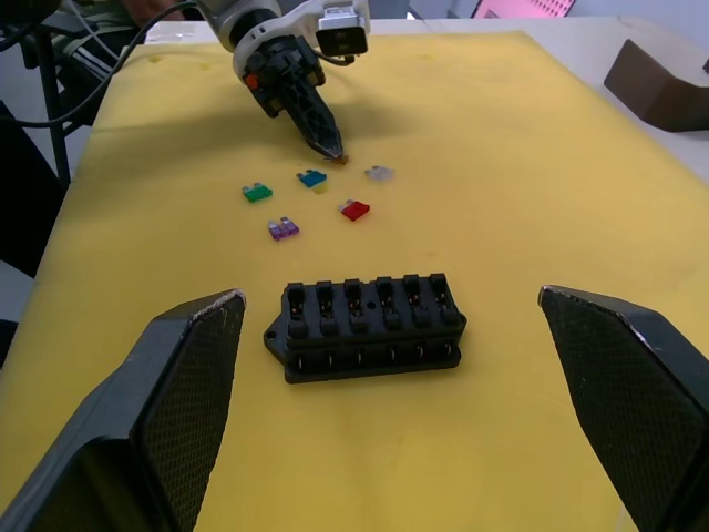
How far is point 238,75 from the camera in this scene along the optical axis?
37.4 cm

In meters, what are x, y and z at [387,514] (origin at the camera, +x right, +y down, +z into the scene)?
(0.015, 0.108, 0.186)

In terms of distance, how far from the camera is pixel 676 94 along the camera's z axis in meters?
0.459

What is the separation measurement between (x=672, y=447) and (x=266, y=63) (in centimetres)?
36.8

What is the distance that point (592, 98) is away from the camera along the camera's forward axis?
1.654 ft

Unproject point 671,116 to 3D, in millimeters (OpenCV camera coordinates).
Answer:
(354, -164, 474)

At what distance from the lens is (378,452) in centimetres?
20.5

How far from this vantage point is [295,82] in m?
0.358

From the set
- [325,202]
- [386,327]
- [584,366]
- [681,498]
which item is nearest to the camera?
[681,498]

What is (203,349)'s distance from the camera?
76 mm

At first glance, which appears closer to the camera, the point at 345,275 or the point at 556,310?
the point at 556,310

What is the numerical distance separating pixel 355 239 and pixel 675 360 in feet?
0.811

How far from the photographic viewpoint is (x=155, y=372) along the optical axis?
64 millimetres

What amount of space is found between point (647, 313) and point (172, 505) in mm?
85

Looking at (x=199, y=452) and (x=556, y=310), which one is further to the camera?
(x=556, y=310)

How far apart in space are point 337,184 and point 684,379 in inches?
11.90

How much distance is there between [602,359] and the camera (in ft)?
0.263

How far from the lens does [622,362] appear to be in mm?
74

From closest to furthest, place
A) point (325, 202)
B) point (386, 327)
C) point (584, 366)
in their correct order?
point (584, 366), point (386, 327), point (325, 202)

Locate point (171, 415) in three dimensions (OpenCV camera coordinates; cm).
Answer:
(-2.7, 2.2, 6.4)

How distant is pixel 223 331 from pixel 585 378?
0.241 feet

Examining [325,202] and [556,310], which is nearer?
[556,310]
